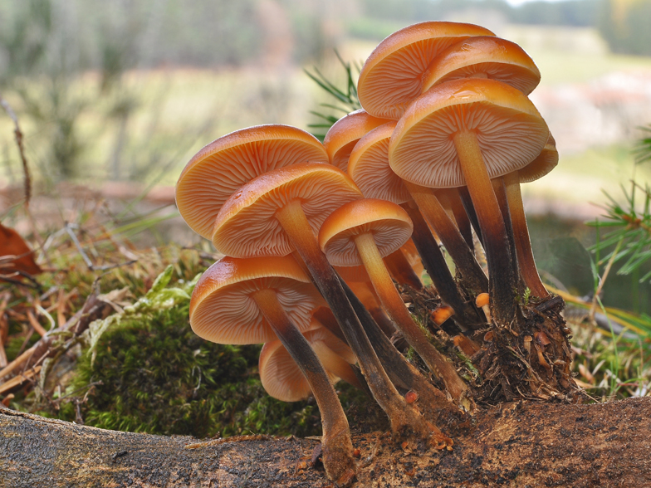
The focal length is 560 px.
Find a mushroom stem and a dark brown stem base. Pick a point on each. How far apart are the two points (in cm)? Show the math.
Mushroom stem: pixel (350, 324), depth: about 13.7 cm
Dark brown stem base: pixel (529, 357), depth: about 13.9 cm
Offset in the image plane: about 4.5 cm
Depth offset = 13.9 - 13.7 = 0.2 cm
Straight-line distance = sqrt(offset in the image plane^2 + depth offset^2) = sqrt(4.5^2 + 0.2^2) = 4.5 cm
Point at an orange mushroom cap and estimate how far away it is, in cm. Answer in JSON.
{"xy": [475, 114], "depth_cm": 13.8}
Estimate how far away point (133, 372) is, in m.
0.176
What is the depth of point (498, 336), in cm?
14.0
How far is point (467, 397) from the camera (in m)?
0.137
